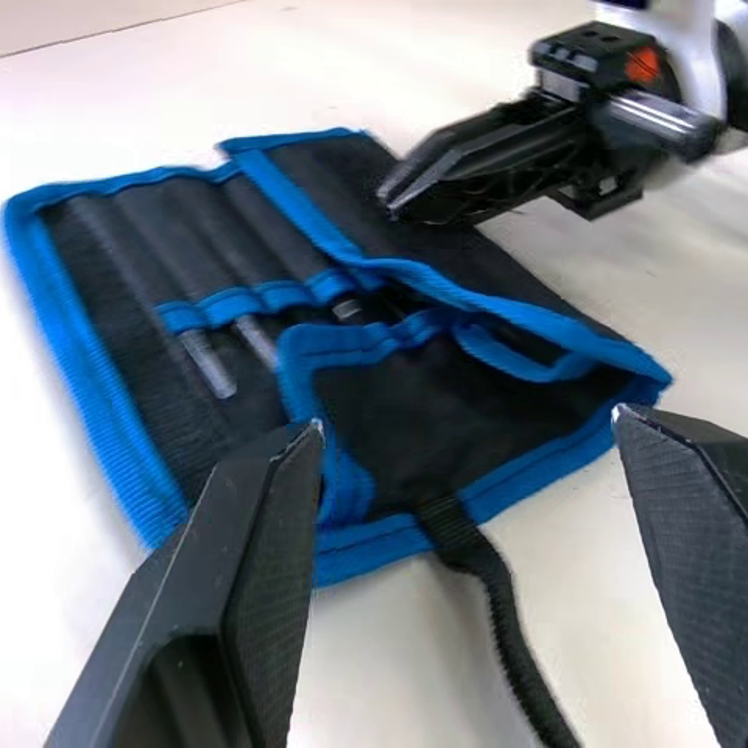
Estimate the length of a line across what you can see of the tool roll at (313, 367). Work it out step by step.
True span ≈ 18.0 cm
Edge pixels: (4, 214), (547, 483)
Apparent span = sqrt((547 - 4)^2 + (483 - 214)^2) = 606 px
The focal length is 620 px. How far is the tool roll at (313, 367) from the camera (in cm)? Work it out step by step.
Distance = focal length * true span / apparent span = 620 * 18.0 / 606 = 18.4 cm
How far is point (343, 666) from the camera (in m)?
0.123
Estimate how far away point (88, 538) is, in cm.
12.7
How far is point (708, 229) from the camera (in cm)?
29.5
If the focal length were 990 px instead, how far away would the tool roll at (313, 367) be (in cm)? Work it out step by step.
Distance = focal length * true span / apparent span = 990 * 18.0 / 606 = 29.4 cm
